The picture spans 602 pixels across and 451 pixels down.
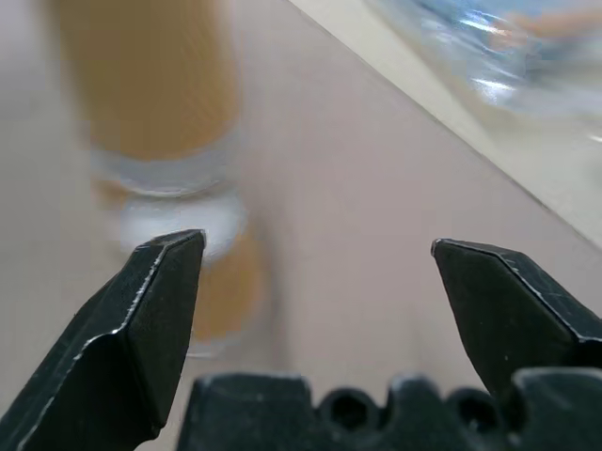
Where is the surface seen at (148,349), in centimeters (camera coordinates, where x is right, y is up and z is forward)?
(-2.5, -2.1, 6.3)

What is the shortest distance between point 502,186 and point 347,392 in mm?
215

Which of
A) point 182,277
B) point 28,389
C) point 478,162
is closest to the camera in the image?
point 28,389

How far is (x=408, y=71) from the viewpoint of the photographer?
11.59 inches

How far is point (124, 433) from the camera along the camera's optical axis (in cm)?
6.1

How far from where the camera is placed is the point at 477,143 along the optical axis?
254 mm

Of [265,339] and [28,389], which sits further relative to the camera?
[265,339]

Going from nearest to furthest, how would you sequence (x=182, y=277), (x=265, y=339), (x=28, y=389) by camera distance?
(x=28, y=389)
(x=182, y=277)
(x=265, y=339)

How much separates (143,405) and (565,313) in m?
0.073

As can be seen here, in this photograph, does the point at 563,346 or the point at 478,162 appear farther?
the point at 478,162

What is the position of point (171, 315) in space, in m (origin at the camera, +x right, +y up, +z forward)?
(-0.025, -0.018, 0.073)

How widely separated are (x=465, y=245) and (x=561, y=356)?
0.107ft

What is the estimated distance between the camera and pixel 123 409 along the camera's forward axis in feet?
0.201

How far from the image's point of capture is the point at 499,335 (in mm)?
74

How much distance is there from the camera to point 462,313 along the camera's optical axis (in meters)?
0.088

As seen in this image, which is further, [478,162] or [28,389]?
[478,162]

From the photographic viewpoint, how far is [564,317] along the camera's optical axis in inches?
2.38

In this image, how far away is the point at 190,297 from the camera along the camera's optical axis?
8.7 centimetres

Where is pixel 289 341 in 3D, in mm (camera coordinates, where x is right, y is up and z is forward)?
(-3, -49, 156)

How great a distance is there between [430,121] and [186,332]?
238 mm

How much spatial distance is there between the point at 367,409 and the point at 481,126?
0.846 feet

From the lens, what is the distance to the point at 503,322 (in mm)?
73
